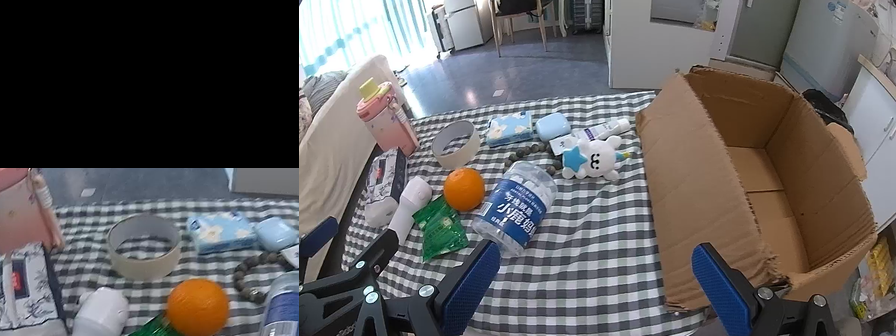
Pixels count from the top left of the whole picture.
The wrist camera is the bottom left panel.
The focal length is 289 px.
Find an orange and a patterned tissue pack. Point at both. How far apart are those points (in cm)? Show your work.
Orange: pixel (197, 308), depth ≈ 23.2 cm
Patterned tissue pack: pixel (24, 306), depth ≈ 23.5 cm
Difference in the image plane ≈ 14.9 cm
Depth difference = 23.5 − 23.2 = 0.3 cm
Straight-line distance = √(difference in the image plane² + depth difference²) = √(14.9² + 0.3²) = 14.9 cm
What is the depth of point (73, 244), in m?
0.353
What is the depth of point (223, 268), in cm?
31.1
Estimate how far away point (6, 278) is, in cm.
24.9
